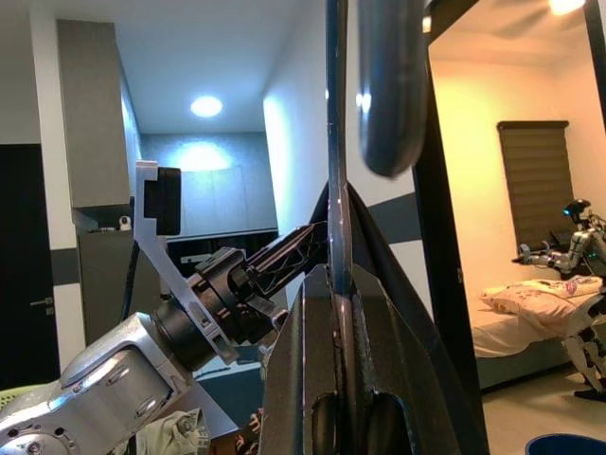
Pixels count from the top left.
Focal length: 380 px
[INFO] distance from camera to the spot at pixel x=373, y=315: 3.0 inches
[INFO] direct distance the spot at pixel x=396, y=358–the spot at pixel x=347, y=365: 0.4 inches
[INFO] measured distance the spot at pixel x=44, y=412 to the spot at pixel x=105, y=371: 1.3 inches
[INFO] straight-line distance the spot at pixel x=604, y=29 to the spot at pixel x=373, y=315: 50.6 inches
